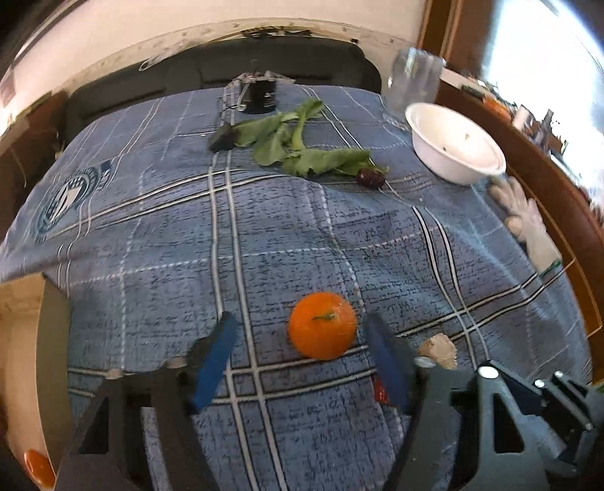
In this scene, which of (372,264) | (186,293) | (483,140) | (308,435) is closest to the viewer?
(308,435)

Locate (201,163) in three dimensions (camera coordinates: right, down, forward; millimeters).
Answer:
(-101, -93, 210)

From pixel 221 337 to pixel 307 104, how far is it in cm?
32.6

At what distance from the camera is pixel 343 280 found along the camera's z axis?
14.6cm

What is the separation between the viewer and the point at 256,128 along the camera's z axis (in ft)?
0.781

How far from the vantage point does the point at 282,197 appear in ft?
0.572

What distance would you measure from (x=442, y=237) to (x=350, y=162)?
0.115 meters

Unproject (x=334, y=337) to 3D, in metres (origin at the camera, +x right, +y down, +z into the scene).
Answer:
(0.016, 0.039, 0.105)

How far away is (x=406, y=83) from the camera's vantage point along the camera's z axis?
10.69 inches

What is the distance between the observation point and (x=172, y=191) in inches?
7.07

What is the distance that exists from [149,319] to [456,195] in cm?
31.5

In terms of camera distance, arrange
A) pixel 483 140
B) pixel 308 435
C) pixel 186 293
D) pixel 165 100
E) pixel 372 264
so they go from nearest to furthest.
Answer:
pixel 308 435
pixel 186 293
pixel 372 264
pixel 483 140
pixel 165 100

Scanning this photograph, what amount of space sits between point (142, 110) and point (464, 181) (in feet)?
1.902

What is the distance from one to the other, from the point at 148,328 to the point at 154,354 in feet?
0.058

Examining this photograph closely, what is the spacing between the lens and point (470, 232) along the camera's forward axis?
0.183 meters

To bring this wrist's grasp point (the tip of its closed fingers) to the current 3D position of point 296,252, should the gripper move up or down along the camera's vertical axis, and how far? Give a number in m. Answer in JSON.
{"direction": "up", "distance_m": 0.036}

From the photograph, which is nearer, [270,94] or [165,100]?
[270,94]

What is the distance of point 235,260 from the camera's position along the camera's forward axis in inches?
5.77

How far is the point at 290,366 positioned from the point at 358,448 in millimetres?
62

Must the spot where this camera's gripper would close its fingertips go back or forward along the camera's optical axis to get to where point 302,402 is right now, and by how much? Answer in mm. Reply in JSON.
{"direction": "back", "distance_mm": 25}

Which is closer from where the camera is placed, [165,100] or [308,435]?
[308,435]

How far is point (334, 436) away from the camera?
9.4 cm

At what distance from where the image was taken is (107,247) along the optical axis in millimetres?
141

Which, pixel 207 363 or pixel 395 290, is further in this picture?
pixel 395 290

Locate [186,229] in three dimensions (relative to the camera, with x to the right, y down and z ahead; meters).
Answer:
(-0.085, -0.019, 0.158)

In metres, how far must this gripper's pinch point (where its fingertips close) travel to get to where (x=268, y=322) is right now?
0.019

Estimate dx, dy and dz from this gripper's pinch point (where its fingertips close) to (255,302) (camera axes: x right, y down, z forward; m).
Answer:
(-0.027, -0.006, 0.003)
